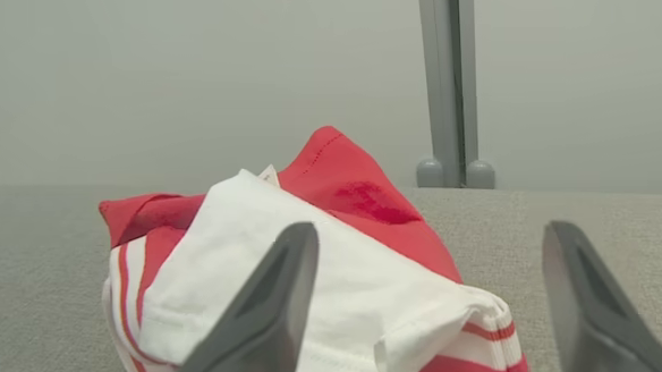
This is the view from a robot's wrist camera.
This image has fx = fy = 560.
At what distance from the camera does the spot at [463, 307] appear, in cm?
17.9

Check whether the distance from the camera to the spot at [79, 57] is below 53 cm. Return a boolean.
False

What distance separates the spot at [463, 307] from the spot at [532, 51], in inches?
22.1

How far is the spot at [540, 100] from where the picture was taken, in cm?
68.6

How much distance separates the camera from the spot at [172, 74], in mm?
861

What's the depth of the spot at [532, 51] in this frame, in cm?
66.0

